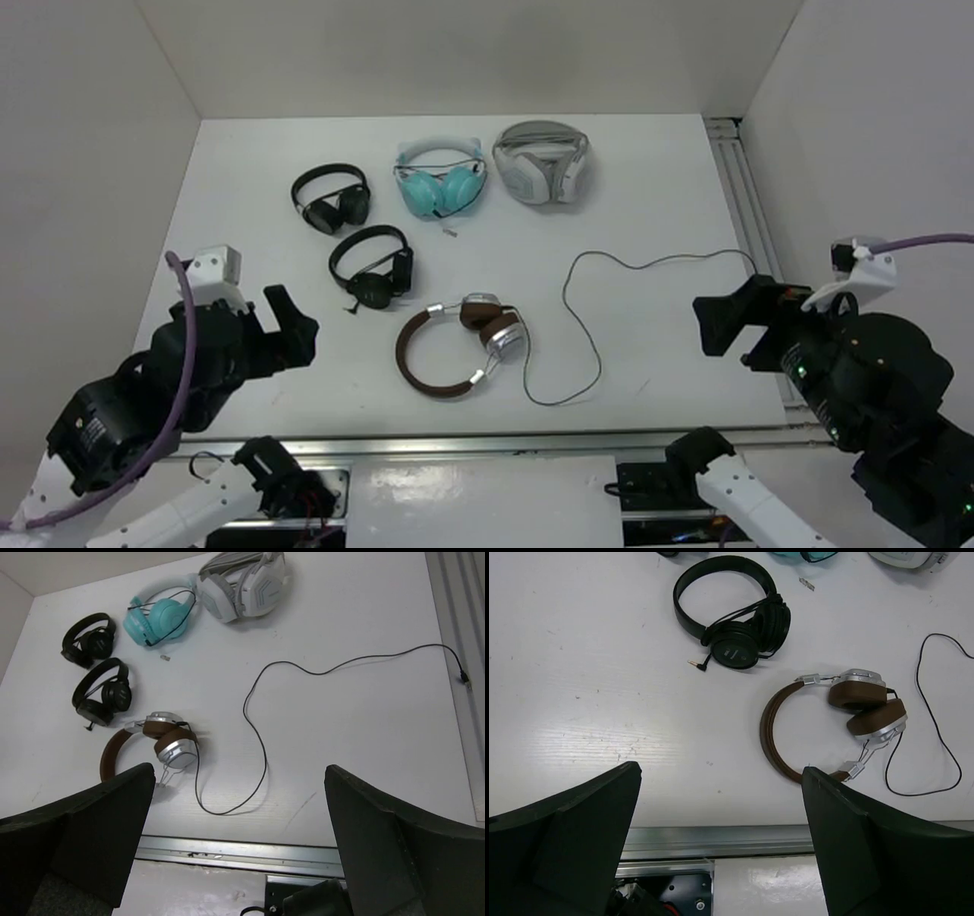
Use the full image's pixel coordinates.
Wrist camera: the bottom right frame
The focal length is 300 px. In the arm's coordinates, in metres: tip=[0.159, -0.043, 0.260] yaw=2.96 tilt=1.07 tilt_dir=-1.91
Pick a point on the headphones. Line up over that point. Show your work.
Headphones: at (858, 696)
Going straight down, the gripper lands at: (677, 780)
Error right in the image: about 0.235 m
Error up in the image: about 0.113 m
Image right, in the arm's axes = (cos(yaw), sin(yaw)) = (cos(2.96), sin(2.96)) = (-0.984, 0.181)
Image up, in the arm's axes = (-sin(yaw), cos(yaw)) = (-0.181, -0.984)
Move = error right * image right + error up * image up = 0.235 * (-0.984, 0.181) + 0.113 * (-0.181, -0.984) = (-0.252, -0.069) m
Goal = tip + move = (0.159, -0.043) + (-0.252, -0.069) = (-0.093, -0.112) m
Distance to move = sqrt((-0.252)^2 + (-0.069)^2) = 0.261 m
Lined up before moving (within 0.02 m)? 0.261 >= 0.02, so no
